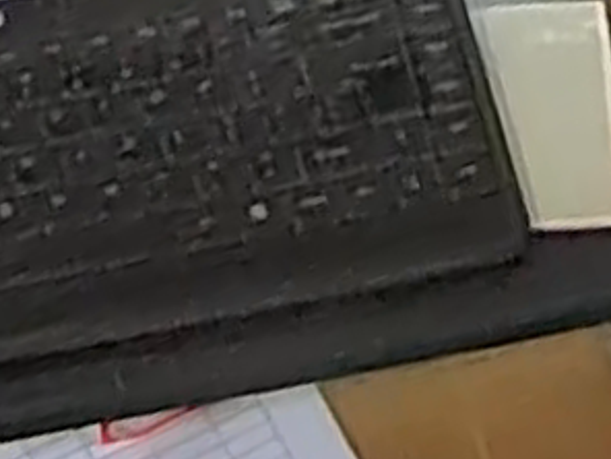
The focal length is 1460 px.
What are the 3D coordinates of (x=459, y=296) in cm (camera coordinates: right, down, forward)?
(5.5, 2.4, 52.2)

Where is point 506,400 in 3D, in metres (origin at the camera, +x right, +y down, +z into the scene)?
(0.096, 0.081, 0.688)

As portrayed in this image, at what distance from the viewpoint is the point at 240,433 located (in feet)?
2.299

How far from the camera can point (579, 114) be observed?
0.552 m

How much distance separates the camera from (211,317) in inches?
20.41

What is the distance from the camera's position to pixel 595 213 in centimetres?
52.9

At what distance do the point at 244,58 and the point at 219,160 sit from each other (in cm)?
4.6

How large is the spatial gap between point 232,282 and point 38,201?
7.9 cm

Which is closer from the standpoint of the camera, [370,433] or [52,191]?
[52,191]

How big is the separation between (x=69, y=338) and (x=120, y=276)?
29 mm

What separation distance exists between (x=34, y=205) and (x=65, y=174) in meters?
0.017

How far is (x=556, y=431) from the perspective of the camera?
679 millimetres

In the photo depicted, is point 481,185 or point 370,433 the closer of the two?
point 481,185

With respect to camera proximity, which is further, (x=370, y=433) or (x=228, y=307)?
(x=370, y=433)

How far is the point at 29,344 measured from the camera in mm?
518

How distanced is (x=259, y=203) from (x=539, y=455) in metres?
0.220

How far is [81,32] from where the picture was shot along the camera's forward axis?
58.6 cm

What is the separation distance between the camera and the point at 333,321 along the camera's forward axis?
1.704 ft

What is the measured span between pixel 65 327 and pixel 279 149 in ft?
0.336

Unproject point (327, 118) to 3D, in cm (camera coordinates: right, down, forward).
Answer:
(0.8, -4.1, 55.0)

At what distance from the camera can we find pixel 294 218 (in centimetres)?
53.1
